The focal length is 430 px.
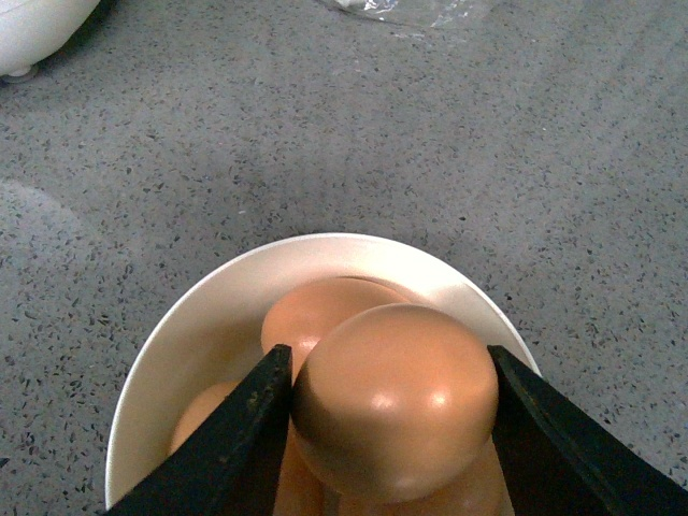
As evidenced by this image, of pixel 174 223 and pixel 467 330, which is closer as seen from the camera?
pixel 467 330

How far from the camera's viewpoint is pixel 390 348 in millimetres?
84

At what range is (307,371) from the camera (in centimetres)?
9.0

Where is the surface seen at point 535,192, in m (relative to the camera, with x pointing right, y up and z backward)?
(0.094, 0.035, -0.210)

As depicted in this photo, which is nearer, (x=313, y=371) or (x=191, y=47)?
(x=313, y=371)

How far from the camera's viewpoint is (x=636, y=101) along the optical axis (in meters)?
0.248

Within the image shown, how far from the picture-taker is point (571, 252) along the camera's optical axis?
7.72 inches

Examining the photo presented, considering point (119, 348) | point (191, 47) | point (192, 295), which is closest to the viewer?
point (192, 295)

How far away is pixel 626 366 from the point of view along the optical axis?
0.567 feet

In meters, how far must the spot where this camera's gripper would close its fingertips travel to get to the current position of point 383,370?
0.019

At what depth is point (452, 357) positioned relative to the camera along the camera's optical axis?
8.4 centimetres

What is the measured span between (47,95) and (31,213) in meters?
0.073

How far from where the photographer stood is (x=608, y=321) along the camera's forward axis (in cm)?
18.1

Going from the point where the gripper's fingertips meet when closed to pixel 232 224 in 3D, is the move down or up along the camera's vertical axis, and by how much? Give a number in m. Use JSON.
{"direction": "up", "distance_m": 0.040}

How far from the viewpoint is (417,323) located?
89 millimetres

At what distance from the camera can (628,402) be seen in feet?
0.546

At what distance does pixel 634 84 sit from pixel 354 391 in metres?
0.279

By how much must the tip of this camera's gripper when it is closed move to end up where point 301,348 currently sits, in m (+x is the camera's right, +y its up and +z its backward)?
(-0.020, -0.002, -0.024)

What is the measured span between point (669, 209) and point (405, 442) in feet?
0.692

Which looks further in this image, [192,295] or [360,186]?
[360,186]

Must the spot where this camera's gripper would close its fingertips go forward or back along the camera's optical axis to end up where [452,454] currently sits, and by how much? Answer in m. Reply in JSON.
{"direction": "back", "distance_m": 0.020}

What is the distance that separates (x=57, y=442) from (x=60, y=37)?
0.187 meters

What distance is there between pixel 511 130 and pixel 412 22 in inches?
3.85

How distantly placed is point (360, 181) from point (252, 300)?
0.307ft

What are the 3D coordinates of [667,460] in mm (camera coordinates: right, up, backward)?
(119, -73, -157)

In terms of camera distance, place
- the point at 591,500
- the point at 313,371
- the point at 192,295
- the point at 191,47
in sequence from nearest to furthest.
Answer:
1. the point at 591,500
2. the point at 313,371
3. the point at 192,295
4. the point at 191,47

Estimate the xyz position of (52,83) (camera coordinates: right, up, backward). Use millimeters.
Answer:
(-152, 94, -220)
